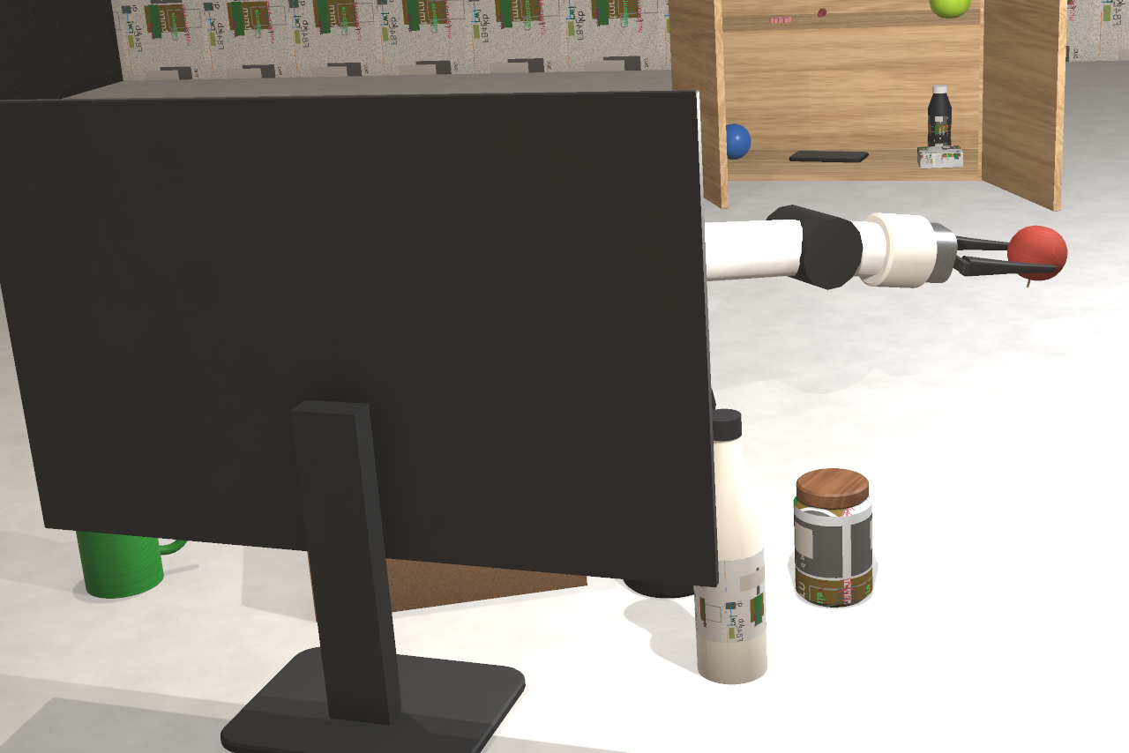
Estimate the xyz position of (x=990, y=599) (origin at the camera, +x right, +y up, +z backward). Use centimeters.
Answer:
(38.9, -20.3, -149.1)

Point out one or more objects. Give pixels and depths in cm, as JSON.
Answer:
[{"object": "jar", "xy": [833, 537], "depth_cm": 146.7}]

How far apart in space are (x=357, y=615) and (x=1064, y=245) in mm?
840

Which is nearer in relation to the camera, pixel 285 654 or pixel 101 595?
pixel 285 654

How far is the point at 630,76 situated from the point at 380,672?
11.789 ft

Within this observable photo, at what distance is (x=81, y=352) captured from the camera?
4.403 feet

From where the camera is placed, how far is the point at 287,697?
1.386 meters

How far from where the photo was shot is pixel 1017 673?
1362mm

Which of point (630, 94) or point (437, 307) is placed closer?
point (630, 94)

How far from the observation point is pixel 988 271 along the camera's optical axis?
162.9 cm

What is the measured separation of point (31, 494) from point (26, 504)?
32 mm

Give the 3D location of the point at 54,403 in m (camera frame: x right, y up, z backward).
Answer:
(-0.428, -0.023, -1.369)

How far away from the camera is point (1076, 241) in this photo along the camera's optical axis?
8.723 ft

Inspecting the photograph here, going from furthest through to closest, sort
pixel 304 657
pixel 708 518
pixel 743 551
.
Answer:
1. pixel 304 657
2. pixel 743 551
3. pixel 708 518

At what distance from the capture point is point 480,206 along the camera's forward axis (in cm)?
118.3

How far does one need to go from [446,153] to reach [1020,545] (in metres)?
0.749

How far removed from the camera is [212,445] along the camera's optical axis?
133.0cm

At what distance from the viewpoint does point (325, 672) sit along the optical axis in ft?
4.375
